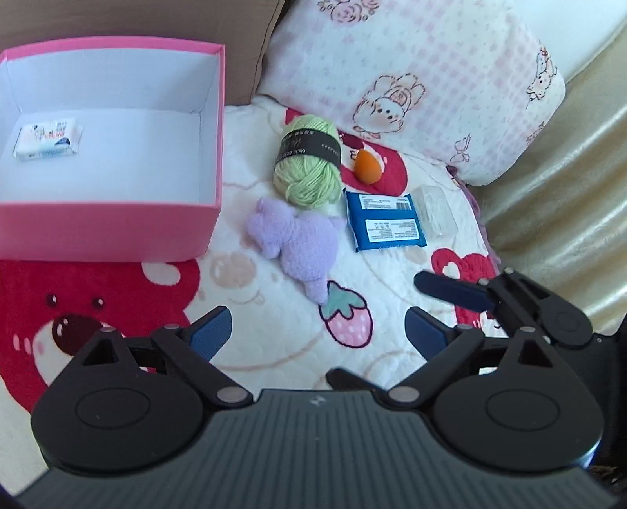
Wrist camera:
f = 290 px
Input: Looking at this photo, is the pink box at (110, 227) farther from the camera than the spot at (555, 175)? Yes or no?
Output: No.
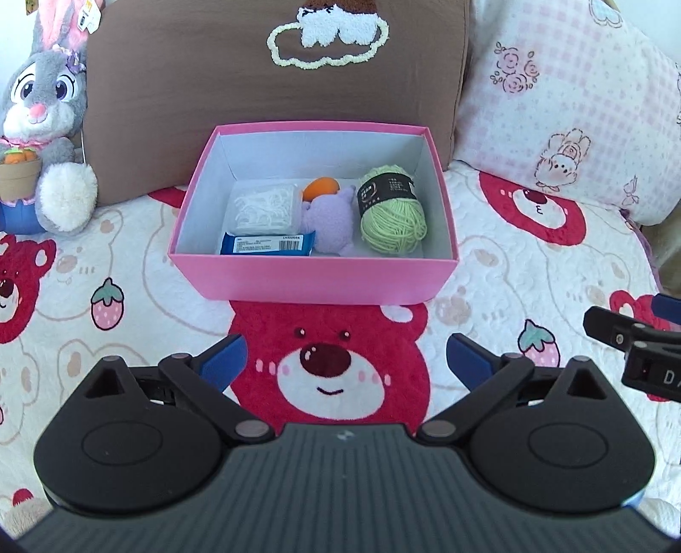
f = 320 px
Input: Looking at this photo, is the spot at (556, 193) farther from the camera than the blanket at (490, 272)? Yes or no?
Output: Yes.
